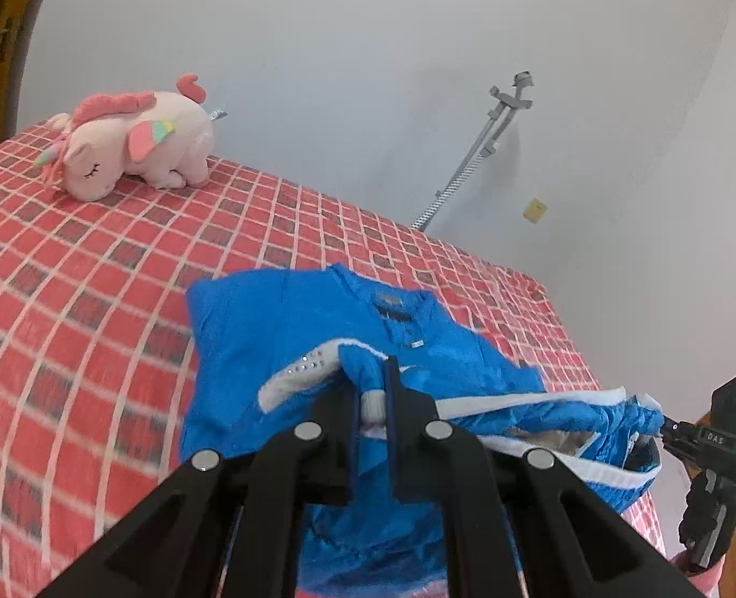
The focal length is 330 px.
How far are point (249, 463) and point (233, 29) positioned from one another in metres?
1.127

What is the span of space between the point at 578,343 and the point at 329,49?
163.6cm

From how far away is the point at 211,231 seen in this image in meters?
0.430

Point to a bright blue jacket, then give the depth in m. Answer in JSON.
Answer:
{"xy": [284, 333], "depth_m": 0.309}

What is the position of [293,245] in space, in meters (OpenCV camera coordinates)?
(-0.116, -0.083, 0.502)

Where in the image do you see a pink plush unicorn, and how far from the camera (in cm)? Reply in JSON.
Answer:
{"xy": [133, 144], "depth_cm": 32.8}

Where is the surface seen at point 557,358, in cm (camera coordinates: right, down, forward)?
(43.9, 14.0, 67.0)

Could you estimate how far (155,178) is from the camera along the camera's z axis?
0.422 meters

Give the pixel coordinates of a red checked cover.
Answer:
[74,284]

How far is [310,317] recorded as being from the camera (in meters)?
0.358

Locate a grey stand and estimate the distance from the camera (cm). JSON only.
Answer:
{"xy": [477, 156], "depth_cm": 90.0}

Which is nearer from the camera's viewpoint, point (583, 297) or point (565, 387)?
point (565, 387)

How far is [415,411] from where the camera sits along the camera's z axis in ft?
0.308

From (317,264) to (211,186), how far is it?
10.06 inches

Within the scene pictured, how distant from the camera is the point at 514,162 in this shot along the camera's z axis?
3.561ft

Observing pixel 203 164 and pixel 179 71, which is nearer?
pixel 203 164

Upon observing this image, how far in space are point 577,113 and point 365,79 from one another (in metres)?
0.831

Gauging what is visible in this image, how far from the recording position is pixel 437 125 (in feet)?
3.225

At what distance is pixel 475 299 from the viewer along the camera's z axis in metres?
0.675

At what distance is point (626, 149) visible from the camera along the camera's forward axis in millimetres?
1033
